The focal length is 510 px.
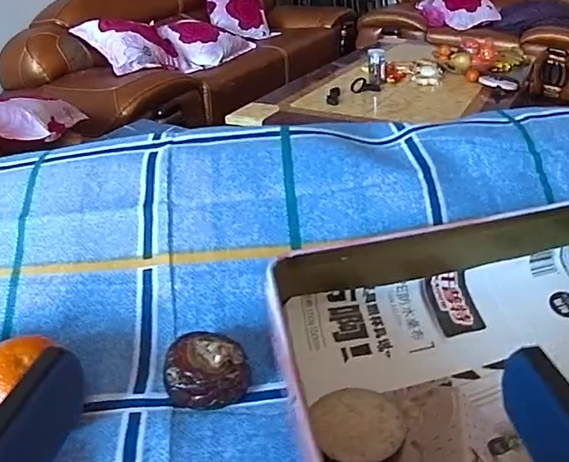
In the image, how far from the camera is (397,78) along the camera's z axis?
169.8 cm

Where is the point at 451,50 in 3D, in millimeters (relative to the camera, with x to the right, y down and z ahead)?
(665, -710, 1846)

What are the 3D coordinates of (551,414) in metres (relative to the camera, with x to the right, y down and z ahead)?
(0.052, 0.037, 0.085)

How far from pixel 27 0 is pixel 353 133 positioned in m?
2.52

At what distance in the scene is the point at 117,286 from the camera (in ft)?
0.84

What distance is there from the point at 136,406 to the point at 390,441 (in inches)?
4.45

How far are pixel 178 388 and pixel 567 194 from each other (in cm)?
24.7

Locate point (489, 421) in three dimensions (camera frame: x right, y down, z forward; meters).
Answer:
(0.083, 0.079, 0.186)

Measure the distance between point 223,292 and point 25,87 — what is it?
2.24 metres

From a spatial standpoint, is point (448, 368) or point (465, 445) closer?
point (465, 445)

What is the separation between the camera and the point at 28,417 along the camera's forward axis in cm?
8.3

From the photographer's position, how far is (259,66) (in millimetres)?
2364

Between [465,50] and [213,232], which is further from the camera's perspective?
[465,50]

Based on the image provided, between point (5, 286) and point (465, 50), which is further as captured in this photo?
point (465, 50)

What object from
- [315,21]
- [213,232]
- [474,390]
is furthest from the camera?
[315,21]

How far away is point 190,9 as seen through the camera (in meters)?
2.70

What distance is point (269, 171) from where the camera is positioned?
28.5cm

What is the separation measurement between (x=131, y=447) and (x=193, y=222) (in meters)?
0.12

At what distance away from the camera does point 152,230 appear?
26.8cm

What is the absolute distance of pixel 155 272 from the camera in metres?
0.26

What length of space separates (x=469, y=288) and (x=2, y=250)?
25.8 centimetres

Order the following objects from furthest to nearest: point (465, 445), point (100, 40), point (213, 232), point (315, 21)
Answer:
point (315, 21) → point (100, 40) → point (213, 232) → point (465, 445)

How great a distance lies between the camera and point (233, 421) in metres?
0.20
